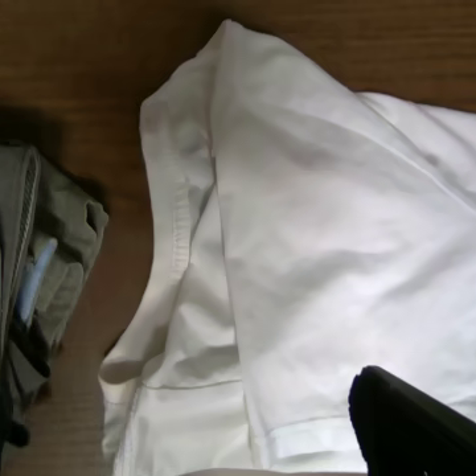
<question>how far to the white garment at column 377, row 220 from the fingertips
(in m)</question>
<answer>0.194 meters.</answer>
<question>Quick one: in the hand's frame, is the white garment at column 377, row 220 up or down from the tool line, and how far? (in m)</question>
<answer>Down by 0.027 meters.</answer>
